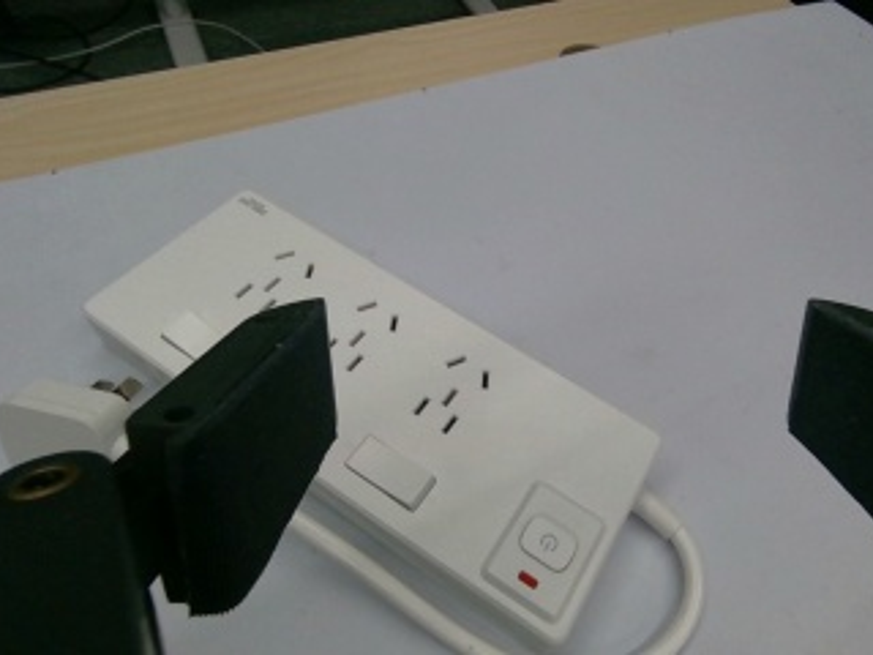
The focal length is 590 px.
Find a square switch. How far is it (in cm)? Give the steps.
Position in the image: (546, 541)
Opposite edges: (525, 527), (571, 557)
Apparent size = √((571 − 525)² + (557 − 527)²) = 55 px
Physical size ≈ 1.8 cm
Depth = focal length × physical size / apparent size = 590 × 1.8 / 55 = 19.3 cm
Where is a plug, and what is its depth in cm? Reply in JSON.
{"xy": [42, 410], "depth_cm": 18.7}
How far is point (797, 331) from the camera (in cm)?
29.7
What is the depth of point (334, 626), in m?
0.20
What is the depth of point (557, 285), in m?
0.29
